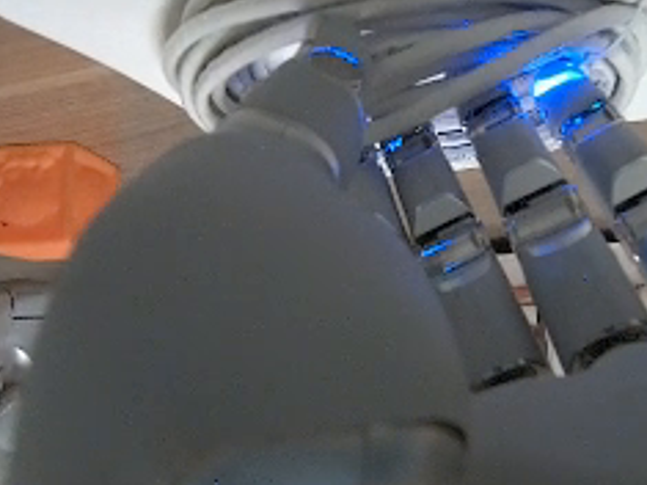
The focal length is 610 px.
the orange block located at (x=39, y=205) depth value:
34.5 centimetres
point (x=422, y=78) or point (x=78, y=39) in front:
point (x=422, y=78)
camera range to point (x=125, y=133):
33.6 centimetres
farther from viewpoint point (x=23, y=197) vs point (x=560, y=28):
point (x=23, y=197)
